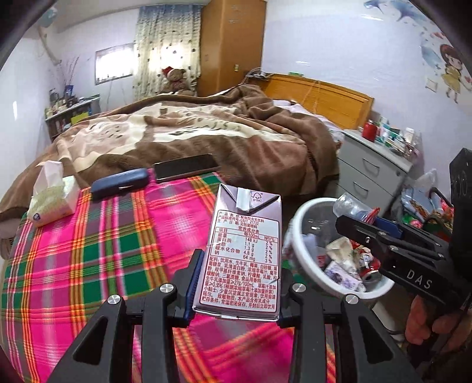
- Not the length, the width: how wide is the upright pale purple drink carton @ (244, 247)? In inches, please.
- 1.4 in.
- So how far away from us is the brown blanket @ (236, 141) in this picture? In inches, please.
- 26.9 in.
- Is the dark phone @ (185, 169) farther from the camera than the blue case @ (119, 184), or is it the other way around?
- The dark phone.
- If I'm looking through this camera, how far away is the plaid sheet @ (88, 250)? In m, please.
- 0.223 m.
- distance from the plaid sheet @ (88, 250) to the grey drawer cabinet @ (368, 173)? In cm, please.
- 103.2 cm.
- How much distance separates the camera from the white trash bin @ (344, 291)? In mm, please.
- 199 mm.
